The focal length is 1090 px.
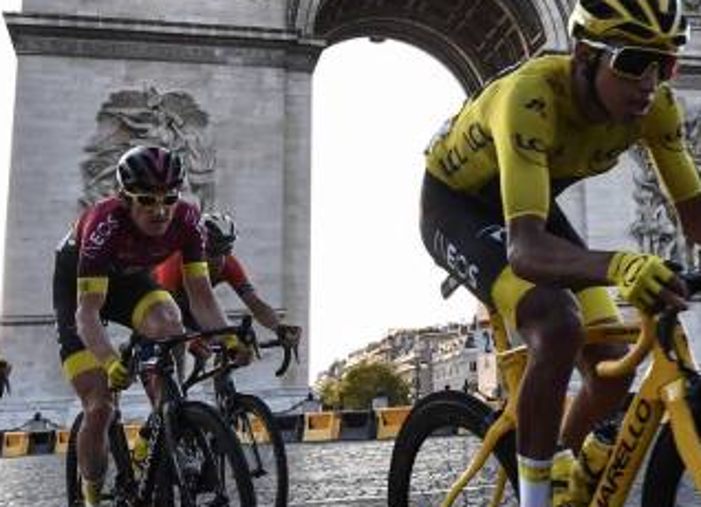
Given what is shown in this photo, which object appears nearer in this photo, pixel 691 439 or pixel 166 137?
pixel 691 439

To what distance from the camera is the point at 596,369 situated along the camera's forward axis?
2.71 m

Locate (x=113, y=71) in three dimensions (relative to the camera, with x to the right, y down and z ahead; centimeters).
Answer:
(-445, -345, 2075)

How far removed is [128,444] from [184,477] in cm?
54

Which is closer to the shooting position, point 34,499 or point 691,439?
point 691,439

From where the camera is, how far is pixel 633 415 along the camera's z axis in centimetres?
238

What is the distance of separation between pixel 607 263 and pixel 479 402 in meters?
0.88

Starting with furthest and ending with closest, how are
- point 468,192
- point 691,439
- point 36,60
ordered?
point 36,60 > point 468,192 > point 691,439

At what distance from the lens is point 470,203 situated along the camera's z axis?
3225mm

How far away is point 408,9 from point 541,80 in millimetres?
25657

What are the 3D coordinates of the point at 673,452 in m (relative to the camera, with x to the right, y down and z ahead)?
(0.68, 0.42, 2.26)

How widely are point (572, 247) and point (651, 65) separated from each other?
0.48 metres

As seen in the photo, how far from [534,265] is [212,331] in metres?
2.10

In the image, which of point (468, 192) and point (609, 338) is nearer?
point (609, 338)

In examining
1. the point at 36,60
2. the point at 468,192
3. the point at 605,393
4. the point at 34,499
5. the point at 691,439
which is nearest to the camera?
the point at 691,439

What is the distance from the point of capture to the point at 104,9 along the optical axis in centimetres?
2088

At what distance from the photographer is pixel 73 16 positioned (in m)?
20.6

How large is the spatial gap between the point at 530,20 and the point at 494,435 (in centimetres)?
2231

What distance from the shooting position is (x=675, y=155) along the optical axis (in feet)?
9.54

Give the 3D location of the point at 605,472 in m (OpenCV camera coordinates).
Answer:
(0.59, 0.50, 2.48)

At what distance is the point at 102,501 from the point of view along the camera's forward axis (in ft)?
16.0

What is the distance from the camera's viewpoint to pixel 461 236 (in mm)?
3169

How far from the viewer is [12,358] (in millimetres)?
19953
